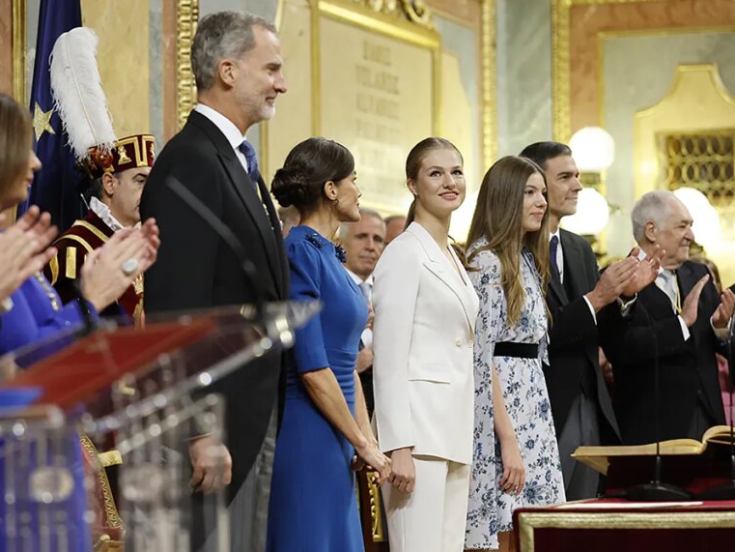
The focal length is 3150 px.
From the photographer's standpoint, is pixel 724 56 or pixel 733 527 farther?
pixel 724 56

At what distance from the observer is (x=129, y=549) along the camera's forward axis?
4485 mm

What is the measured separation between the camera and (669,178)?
2429cm

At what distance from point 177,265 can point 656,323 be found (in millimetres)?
5775

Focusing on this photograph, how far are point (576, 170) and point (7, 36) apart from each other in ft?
8.40

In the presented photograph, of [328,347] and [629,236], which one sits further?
[629,236]

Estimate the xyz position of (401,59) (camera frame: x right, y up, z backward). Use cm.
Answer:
(23, 146, -2118)

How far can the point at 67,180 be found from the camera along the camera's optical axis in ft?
37.0

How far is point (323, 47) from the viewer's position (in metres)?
19.2

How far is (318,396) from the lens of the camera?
8331mm

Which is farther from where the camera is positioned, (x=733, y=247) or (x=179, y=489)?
(x=733, y=247)

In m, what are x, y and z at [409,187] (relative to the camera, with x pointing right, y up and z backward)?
(0.14, 0.29, -10.24)

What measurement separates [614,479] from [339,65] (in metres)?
10.8

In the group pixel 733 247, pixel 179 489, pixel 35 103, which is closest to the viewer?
pixel 179 489

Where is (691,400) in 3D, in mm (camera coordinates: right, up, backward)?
(1307, -503, -12705)

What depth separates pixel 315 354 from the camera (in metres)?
8.26

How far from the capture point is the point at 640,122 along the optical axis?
24538mm

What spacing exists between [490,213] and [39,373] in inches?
265

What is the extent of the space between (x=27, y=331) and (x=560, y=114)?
18.4m

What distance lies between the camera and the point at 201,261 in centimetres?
721

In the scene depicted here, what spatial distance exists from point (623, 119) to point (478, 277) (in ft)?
46.2

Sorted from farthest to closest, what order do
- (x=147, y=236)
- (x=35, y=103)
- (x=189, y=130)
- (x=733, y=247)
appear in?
(x=733, y=247) > (x=35, y=103) > (x=189, y=130) > (x=147, y=236)

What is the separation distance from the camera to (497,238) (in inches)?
427
